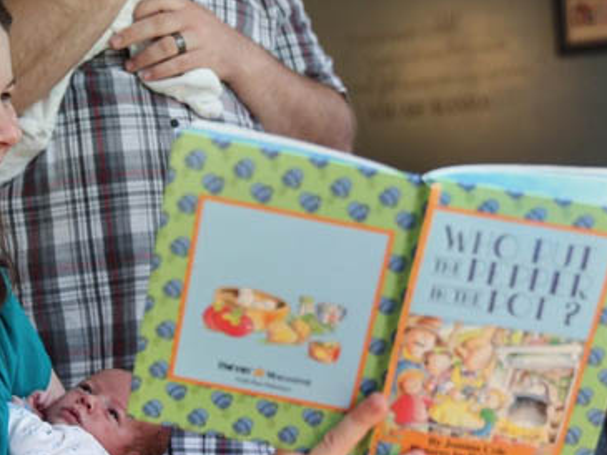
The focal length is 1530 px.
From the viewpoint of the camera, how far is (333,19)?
7.50 meters

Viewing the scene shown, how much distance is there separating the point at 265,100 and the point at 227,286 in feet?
3.39

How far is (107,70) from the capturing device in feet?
6.56

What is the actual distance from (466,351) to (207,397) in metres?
0.19

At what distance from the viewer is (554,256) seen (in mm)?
1024

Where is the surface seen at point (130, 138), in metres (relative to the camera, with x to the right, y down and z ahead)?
(-0.23, -0.12, 1.99)

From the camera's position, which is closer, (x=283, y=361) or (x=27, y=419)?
(x=283, y=361)

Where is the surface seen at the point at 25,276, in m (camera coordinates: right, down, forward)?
(-0.36, 0.06, 2.01)

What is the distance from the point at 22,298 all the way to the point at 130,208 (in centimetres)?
19

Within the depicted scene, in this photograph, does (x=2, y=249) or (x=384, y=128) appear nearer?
(x=2, y=249)

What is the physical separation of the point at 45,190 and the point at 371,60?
5572 millimetres

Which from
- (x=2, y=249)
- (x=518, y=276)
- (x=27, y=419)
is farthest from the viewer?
(x=2, y=249)

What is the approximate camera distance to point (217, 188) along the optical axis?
1.03 metres

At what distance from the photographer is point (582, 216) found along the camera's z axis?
1019 mm

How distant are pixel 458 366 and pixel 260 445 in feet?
3.25

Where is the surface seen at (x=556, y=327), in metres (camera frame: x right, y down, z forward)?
(0.17, 0.07, 1.05)

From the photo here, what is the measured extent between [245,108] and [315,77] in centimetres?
22

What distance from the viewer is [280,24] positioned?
226 cm

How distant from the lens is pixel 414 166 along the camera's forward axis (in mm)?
7427

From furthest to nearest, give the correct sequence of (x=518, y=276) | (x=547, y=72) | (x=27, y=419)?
(x=547, y=72) → (x=27, y=419) → (x=518, y=276)

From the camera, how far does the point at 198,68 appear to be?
6.51 feet

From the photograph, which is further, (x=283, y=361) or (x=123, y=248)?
(x=123, y=248)

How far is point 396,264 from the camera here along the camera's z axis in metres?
1.04
